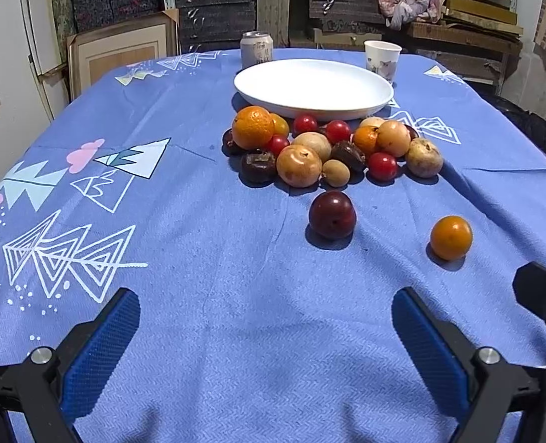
Operator: What's the distance from my viewpoint to the dark plum located at (333, 215)? No need to be exact.
Robot: Approximately 10 in.
Operator: The spot at pixel (211, 250) — depth? No need to be exact.
Robot: Approximately 10 in.
Operator: How far is the spot at pixel (163, 234) from the dark plum located at (333, 215)? No need to be exact.
Robot: Approximately 6 in.
